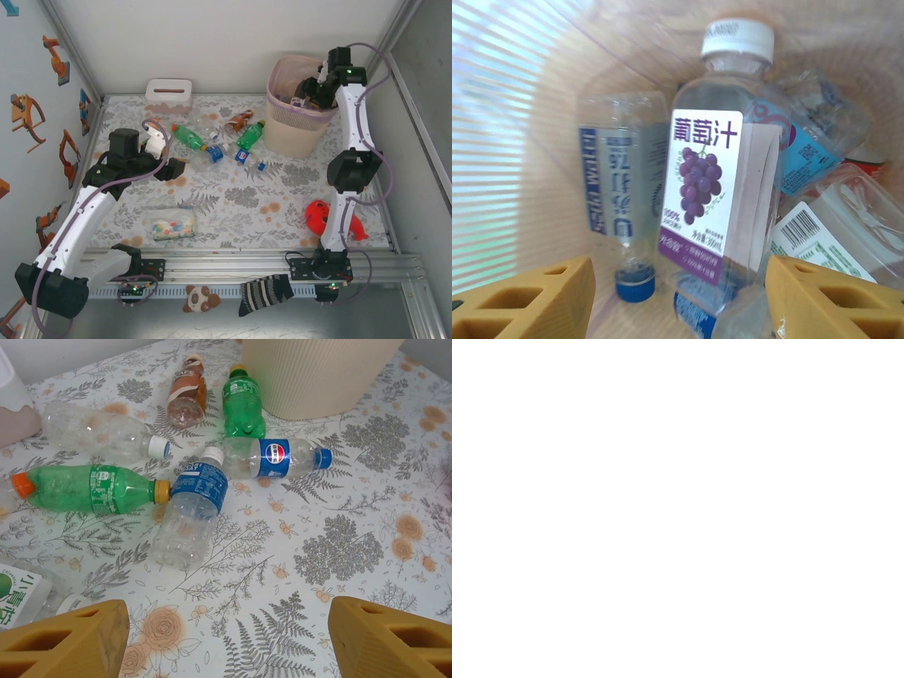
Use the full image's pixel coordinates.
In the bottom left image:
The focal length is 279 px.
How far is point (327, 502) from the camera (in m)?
0.407
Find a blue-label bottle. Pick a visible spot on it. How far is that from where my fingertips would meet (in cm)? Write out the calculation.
Where the fingertips would meet: pixel (228, 612), depth ≈ 9.3 cm
Blue-label bottle: pixel (194, 505), depth ≈ 31.1 cm
Ahead = object depth − fingertip depth = 31.1 − 9.3 = 21.8 cm
Right of the fingertips ≈ -3.4 cm
Down from the fingertips ≈ -3.9 cm
Total distance = √(ahead² + right² + down²) = √(21.8² + (-3.4)² + (-3.9)²) = 22.4 cm
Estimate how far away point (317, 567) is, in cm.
35.8
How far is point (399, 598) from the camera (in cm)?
35.0
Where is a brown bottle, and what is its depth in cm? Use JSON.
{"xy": [187, 395], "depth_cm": 39.2}
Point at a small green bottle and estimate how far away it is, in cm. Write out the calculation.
Position in the image: (242, 403)
Opposite edges: (222, 403), (260, 400)
Size in pixels = √((260 − 222)² + (403 − 400)²) = 38 px
Physical size ≈ 5.8 cm
Depth = focal length × physical size / size in pixels = 279 × 5.8 / 38 = 42.6 cm
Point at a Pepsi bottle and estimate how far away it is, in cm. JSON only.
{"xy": [272, 458], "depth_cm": 36.9}
